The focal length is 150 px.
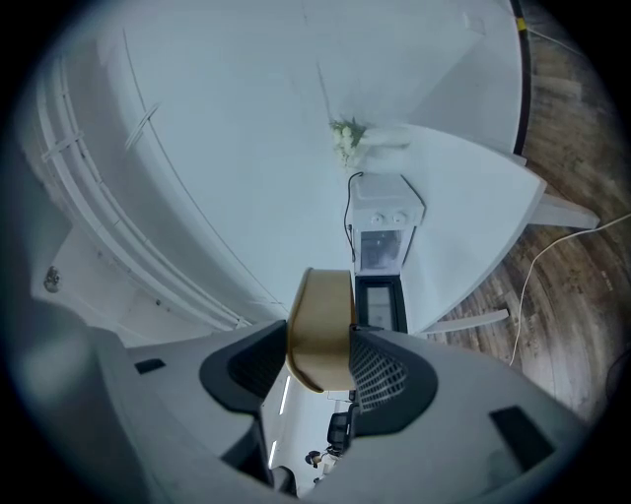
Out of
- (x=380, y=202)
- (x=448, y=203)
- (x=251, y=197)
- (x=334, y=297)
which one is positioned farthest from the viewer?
(x=251, y=197)

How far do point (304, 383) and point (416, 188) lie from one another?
741 mm

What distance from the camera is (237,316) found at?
2.381 meters

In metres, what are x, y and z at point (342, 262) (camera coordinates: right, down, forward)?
(0.246, 0.108, 1.365)

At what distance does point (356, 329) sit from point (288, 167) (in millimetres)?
890

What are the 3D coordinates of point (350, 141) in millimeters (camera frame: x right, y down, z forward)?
(147, -468, 542)

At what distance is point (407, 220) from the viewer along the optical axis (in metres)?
0.523

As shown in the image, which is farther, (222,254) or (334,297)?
(222,254)

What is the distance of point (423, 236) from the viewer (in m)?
0.535

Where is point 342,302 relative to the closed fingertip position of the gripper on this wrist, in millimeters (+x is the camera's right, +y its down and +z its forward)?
(30, -8, 16)

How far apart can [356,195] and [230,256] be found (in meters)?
1.585

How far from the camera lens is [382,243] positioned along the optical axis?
93.8cm

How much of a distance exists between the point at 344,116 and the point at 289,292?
2.018 metres

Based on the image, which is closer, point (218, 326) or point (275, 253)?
point (275, 253)

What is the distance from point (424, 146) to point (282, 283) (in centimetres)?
189.5

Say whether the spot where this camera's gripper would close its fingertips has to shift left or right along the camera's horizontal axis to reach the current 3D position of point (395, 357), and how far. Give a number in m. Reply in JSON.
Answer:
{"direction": "right", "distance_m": 0.048}

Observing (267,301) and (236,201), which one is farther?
(267,301)

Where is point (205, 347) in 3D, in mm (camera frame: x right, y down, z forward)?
(-56, 49, 57)

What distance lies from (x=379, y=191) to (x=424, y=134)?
0.291 m

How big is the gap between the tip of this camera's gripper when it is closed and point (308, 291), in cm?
2.8

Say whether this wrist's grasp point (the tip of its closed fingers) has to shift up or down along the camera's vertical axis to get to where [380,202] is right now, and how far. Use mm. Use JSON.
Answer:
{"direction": "up", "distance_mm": 241}

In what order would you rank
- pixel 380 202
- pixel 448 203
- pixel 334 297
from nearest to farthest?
pixel 334 297 → pixel 448 203 → pixel 380 202

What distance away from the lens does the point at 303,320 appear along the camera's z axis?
0.114m

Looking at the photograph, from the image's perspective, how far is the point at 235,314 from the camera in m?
2.331

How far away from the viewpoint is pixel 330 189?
2.791 ft

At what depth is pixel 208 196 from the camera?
3.295 feet

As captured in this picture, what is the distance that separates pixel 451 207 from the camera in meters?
0.331
